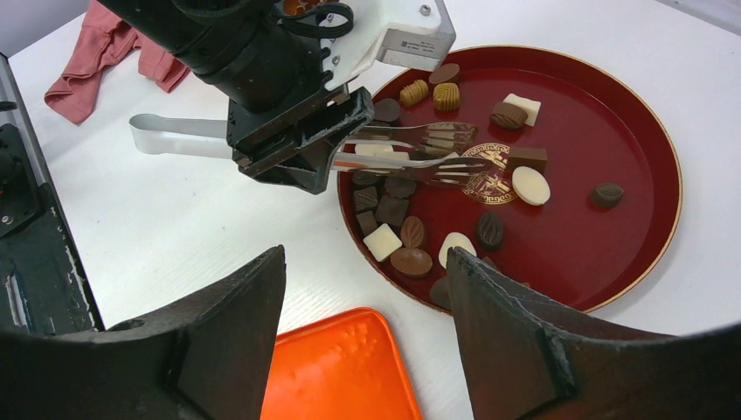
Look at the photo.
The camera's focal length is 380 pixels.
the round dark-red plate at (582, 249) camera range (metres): 0.32
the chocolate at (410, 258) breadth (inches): 1
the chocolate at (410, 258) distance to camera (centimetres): 33
